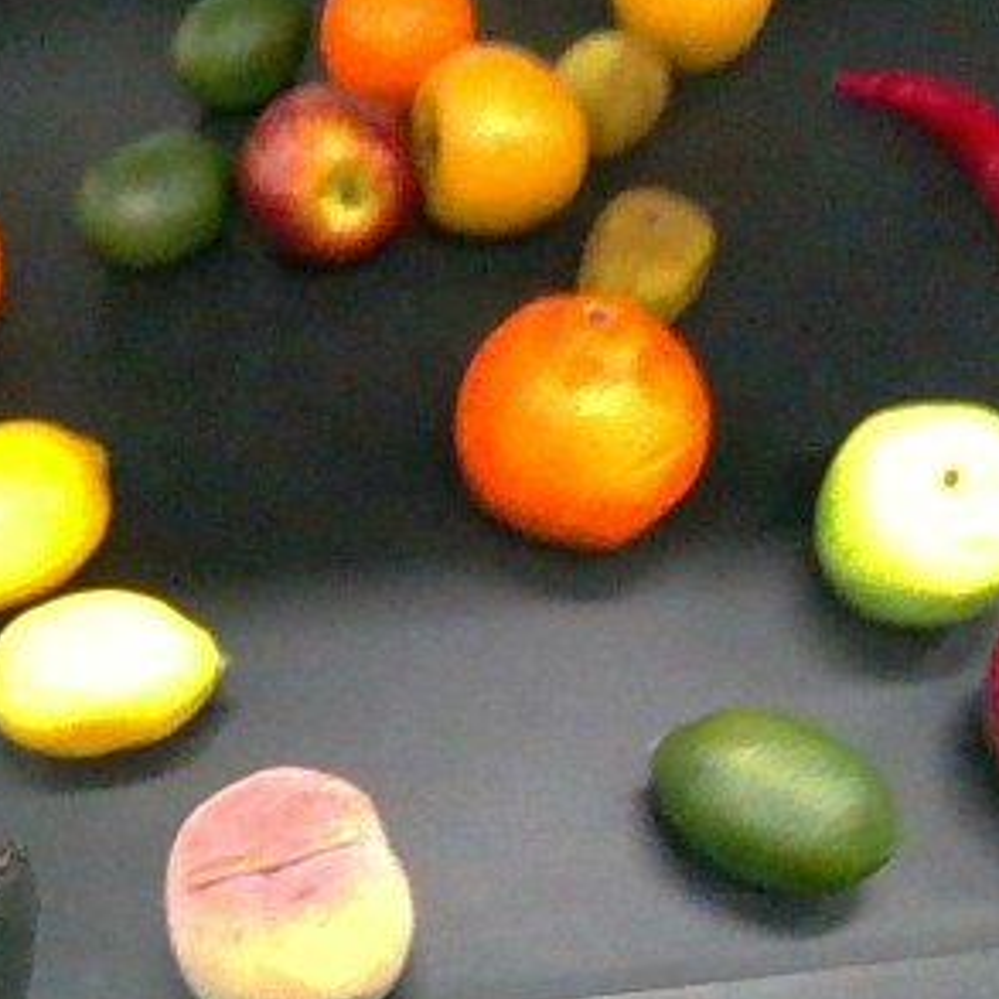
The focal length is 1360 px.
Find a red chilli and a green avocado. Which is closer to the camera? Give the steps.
Red chilli: pixel (963, 144), depth ≈ 64.4 cm
Green avocado: pixel (775, 802), depth ≈ 41.4 cm
Comparison: 41.4 < 64.4
Closer: green avocado
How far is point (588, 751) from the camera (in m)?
0.469
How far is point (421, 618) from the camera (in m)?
0.502
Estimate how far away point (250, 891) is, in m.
0.377
